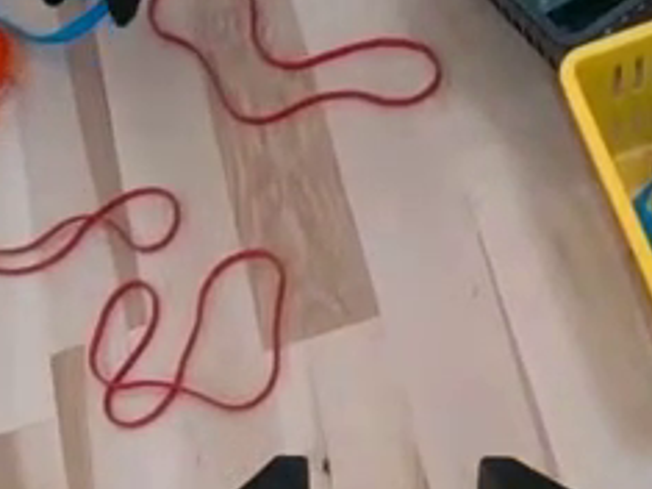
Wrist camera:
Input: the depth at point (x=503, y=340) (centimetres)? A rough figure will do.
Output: 32 centimetres.
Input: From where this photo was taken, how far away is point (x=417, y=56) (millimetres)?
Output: 378 millimetres.
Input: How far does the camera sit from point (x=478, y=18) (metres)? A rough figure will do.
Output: 0.38 metres.
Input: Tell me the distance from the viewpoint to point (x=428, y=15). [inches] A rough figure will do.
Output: 15 inches.
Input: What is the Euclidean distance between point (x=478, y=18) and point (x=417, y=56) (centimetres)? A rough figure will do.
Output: 3 centimetres.
